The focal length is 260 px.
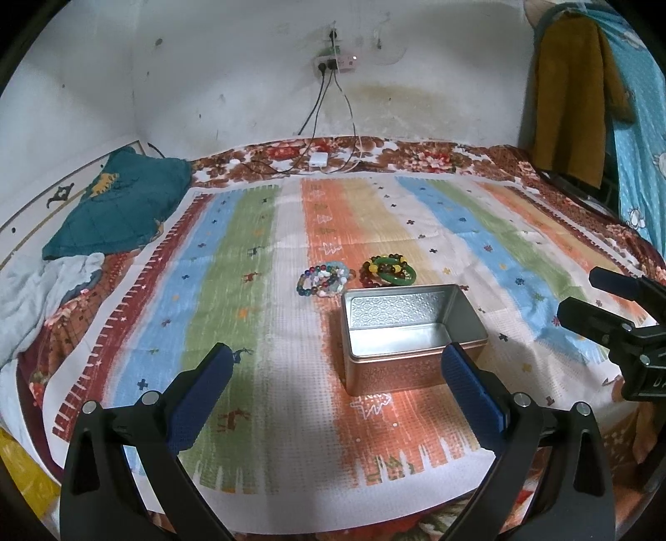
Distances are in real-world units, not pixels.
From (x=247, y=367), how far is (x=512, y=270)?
48.7cm

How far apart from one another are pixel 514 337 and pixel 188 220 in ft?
2.511

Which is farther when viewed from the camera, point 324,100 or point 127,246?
point 324,100

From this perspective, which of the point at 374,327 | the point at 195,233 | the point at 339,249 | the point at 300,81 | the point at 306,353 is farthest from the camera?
the point at 300,81

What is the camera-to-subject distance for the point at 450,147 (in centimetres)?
105.6

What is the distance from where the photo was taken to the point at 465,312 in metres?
0.266

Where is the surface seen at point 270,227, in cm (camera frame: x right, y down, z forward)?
(-14.8, -10.6, 54.8)

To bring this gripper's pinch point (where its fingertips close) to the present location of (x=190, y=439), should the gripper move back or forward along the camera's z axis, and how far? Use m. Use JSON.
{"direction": "back", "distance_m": 0.071}

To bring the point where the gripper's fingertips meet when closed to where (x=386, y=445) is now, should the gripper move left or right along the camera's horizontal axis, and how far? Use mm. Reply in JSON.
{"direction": "right", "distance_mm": 46}

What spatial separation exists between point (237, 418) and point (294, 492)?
3.70 inches

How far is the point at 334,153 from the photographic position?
3.298ft

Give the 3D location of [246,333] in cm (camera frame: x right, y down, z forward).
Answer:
(-11.7, 7.6, 31.0)

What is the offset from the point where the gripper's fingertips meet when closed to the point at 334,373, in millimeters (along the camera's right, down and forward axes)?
(-3, 76, 140)

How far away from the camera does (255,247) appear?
1.578ft

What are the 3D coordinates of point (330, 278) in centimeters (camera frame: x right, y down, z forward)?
(-1.1, 0.5, 40.0)

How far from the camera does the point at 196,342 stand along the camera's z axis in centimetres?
29.4

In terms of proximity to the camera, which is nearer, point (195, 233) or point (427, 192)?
point (195, 233)

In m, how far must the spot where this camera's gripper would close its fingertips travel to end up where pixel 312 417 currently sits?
0.143

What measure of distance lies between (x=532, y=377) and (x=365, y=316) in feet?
0.750

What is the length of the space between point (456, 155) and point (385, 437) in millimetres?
1189

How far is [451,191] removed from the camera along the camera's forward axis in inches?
29.91

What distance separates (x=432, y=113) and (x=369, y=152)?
0.432 meters

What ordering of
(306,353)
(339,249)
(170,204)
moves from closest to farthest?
(306,353), (339,249), (170,204)

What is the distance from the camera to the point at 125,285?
0.384m

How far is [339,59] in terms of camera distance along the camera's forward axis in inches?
31.60

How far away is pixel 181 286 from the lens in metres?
0.390

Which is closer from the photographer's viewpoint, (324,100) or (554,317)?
(554,317)
